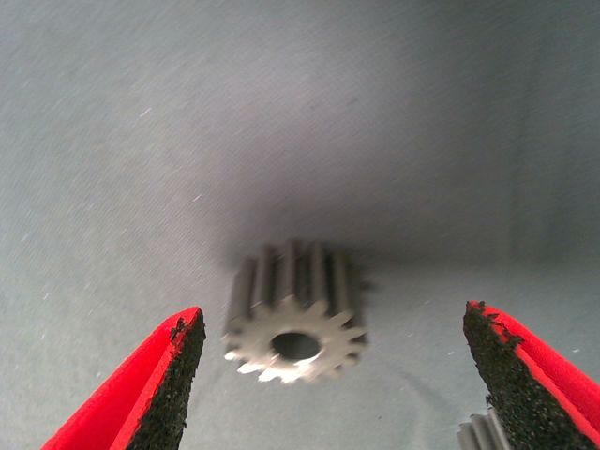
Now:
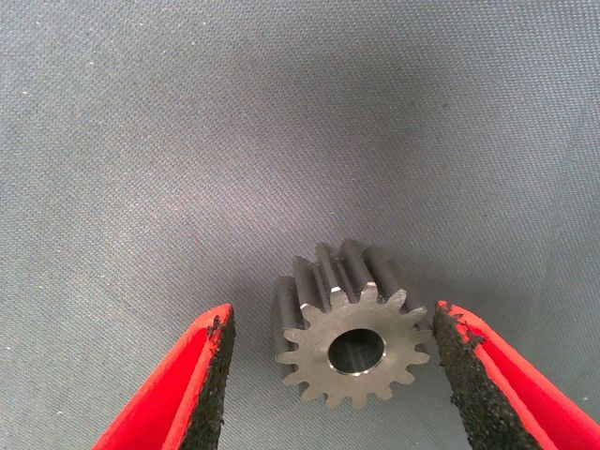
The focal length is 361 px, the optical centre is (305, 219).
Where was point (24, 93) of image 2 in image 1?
out of view
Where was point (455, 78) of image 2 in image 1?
[393, 50]
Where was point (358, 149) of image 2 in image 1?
[289, 150]
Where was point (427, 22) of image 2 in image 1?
out of view
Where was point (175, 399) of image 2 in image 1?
on the gripper
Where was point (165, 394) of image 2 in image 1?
on the gripper
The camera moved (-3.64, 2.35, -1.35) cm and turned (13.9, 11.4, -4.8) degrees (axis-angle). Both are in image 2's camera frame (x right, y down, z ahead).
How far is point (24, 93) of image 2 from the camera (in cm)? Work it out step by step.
Same point in image 1: out of view, so can't triangulate
Depth ~ 8.8 cm
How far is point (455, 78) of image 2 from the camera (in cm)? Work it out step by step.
Same point in image 1: (393, 50)
Lens distortion: small
Corrected for the turn = (393, 50) rotated by (-13.9, -11.4, 4.8) degrees = (324, 155)
Parallax in x = 324 - 455 = -131 px
Pixels from centre = 324 - 305 = 19 px
Depth = (focal length * move right - pixels from centre * move ahead) / parallax = (361 * (-3.64) - 19 * (-1.35)) / (-131) = (-1314.04 - (-25.65)) / (-131) = -1288.39 / (-131) = 9.8 cm
